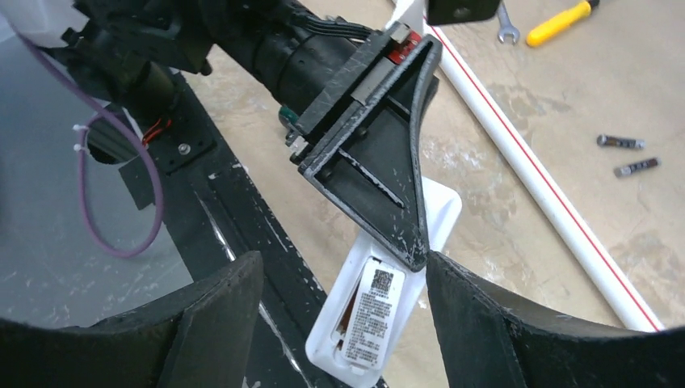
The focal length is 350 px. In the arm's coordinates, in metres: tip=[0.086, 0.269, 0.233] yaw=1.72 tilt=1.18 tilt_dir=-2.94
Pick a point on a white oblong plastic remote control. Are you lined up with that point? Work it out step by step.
White oblong plastic remote control: pixel (380, 301)
Where the gripper would land if lowered straight down: (357, 279)
Gap right in the picture ≈ 0.012 m
Gap up in the picture ≈ -0.012 m
Picture right, in the arm's axes = (cos(yaw), sin(yaw)) = (cos(1.72), sin(1.72)) = (-0.149, 0.989)
Picture up, in the arm's axes = (-sin(yaw), cos(yaw)) = (-0.989, -0.149)
Move = gap right · picture right + gap up · picture up = 0.012 · (-0.149, 0.989) + (-0.012) · (-0.989, -0.149) = (0.010, 0.014) m
Target = tip + move = (0.086, 0.269) + (0.010, 0.014) = (0.096, 0.283) m
Length of the move = √(0.010² + 0.014²) = 0.017 m
Lined up (within 0.02 m)? 0.017 < 0.02, so yes
